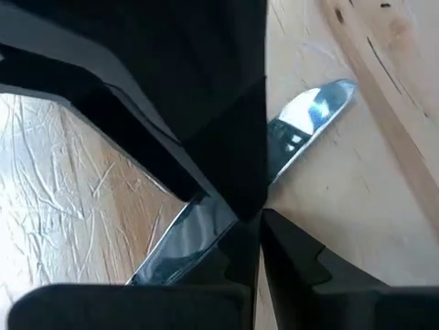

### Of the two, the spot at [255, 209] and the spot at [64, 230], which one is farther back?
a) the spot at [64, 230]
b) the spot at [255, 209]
a

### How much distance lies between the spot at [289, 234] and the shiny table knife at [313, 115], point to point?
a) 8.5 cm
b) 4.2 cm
b

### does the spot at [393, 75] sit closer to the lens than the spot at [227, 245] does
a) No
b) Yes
a

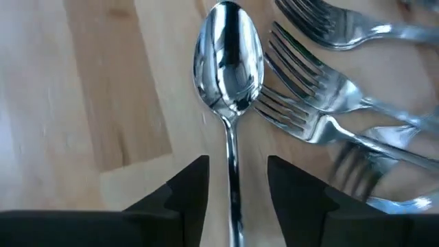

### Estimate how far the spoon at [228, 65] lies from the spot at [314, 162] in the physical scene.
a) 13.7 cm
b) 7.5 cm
b

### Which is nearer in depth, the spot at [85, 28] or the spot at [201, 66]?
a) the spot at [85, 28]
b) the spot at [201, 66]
b

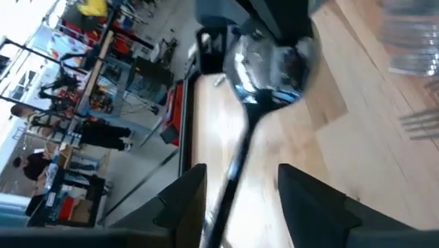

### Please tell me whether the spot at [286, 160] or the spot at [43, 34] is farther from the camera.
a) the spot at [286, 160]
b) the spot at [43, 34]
b

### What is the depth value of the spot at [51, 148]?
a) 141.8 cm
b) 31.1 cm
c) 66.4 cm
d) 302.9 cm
d

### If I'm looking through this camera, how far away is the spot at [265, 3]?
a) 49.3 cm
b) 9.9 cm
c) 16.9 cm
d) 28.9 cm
b

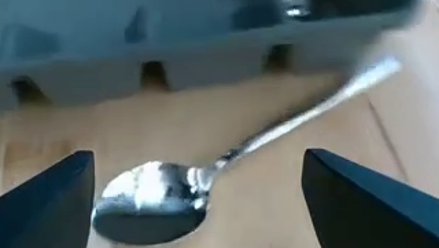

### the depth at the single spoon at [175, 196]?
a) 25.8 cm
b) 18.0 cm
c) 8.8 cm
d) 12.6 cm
b

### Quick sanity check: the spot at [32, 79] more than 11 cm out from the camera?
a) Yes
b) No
a

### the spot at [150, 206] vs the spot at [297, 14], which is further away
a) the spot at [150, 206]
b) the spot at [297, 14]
b

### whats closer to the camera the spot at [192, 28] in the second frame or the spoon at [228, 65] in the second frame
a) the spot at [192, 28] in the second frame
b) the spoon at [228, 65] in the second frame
b

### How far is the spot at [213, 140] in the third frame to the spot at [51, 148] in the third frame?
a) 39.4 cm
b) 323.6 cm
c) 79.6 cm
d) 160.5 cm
b

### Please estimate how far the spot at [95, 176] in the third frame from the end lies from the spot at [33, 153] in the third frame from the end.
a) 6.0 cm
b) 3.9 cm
b

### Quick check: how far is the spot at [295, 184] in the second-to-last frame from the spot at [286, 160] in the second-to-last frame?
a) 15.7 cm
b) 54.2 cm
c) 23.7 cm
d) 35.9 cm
c

